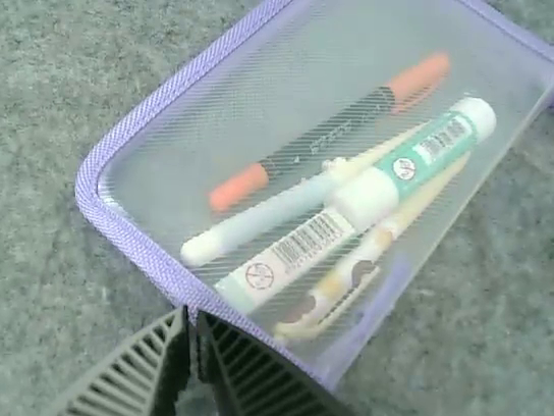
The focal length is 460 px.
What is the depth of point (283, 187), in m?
0.197
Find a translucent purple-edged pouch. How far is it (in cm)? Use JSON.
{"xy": [281, 188], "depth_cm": 19.6}
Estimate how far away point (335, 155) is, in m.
0.210
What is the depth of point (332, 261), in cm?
17.5
